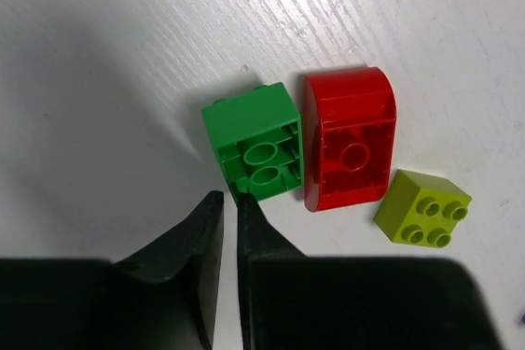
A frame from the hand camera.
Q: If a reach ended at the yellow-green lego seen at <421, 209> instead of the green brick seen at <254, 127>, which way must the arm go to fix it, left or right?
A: left
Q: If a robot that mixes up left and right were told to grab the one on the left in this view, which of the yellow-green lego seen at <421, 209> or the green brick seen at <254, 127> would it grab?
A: the yellow-green lego
